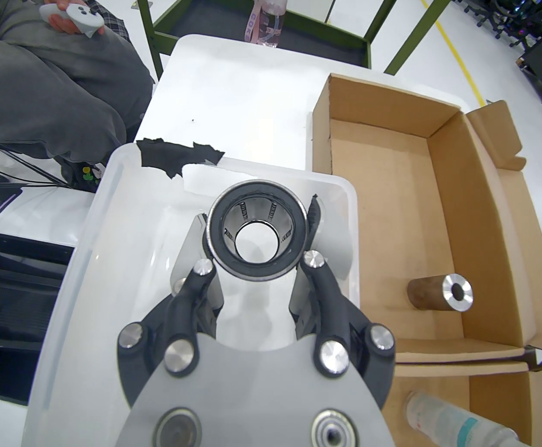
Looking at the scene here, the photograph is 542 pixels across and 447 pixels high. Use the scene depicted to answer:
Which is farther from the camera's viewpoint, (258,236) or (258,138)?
(258,138)

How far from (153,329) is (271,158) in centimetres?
25.4

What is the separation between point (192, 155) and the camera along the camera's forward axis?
0.158m

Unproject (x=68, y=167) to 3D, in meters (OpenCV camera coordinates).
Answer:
(-0.516, -0.142, 0.481)

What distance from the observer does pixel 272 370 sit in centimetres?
5.6

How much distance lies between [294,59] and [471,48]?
2969mm

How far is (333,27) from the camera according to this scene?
659 mm

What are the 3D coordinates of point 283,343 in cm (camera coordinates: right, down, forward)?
(1.2, 12.6, 21.9)

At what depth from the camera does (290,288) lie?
0.237 m

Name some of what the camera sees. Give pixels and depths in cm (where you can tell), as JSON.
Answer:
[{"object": "cardboard box", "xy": [385, 203], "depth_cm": 28.7}, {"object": "linear bearing", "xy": [255, 271], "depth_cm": 10.2}, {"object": "metal sleeve", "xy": [440, 294], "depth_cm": 21.0}, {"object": "clear bin", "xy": [105, 203]}]

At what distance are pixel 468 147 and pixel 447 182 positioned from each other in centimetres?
5.4

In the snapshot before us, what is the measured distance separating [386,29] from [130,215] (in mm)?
2461

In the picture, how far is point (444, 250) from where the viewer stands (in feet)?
0.917

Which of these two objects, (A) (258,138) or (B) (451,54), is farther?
(B) (451,54)

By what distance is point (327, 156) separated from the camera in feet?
0.756

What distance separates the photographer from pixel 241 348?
212mm

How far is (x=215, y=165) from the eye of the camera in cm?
16.6

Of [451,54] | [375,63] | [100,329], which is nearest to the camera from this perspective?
[100,329]
